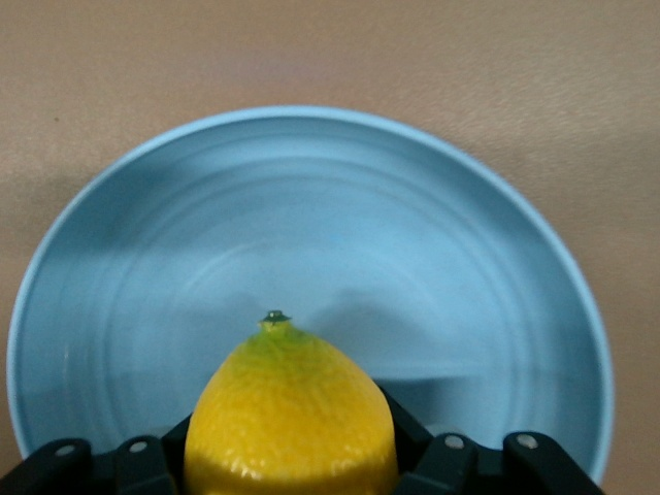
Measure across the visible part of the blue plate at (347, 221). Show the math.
True size ~ 17.5 cm
Opposite edges: (26, 274), (592, 299)
Apparent size = sqrt((592 - 26)**2 + (299 - 274)**2) = 567 px
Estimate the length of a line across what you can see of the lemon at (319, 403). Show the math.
True size ~ 5.1 cm
Opposite edges: (198, 403), (386, 403)
Apparent size = 386 - 198 = 188 px
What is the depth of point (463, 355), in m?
0.14
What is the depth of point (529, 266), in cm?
12.5
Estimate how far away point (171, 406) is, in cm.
15.6
